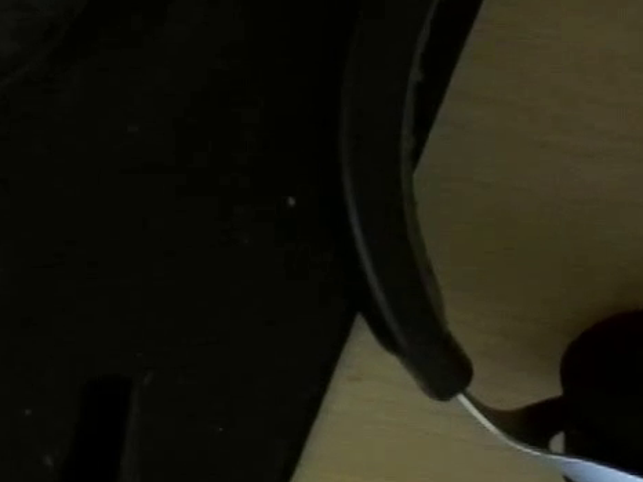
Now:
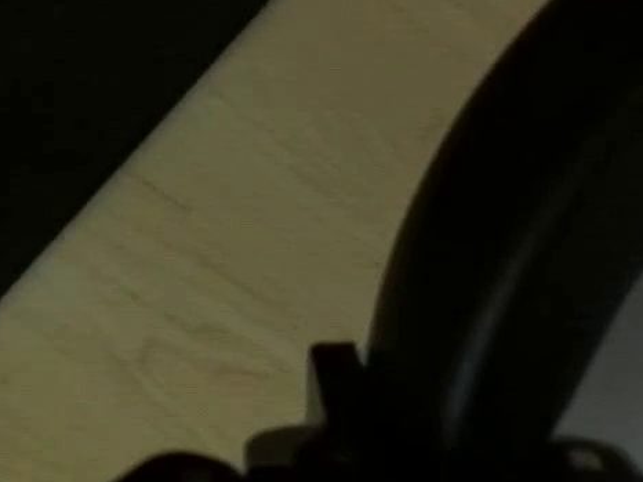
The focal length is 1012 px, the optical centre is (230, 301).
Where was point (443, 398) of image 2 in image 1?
moved
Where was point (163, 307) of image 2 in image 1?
out of view
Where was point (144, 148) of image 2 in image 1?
[302, 470]
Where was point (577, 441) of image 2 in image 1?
on the gripper
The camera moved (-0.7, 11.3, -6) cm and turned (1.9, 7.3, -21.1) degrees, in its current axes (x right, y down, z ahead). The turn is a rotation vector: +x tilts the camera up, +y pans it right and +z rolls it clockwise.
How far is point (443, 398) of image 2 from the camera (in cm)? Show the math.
Same point in image 1: it moved, so can't triangulate
Depth ~ 12.8 cm
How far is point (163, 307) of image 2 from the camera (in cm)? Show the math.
Same point in image 1: out of view, so can't triangulate
Depth ~ 38.4 cm
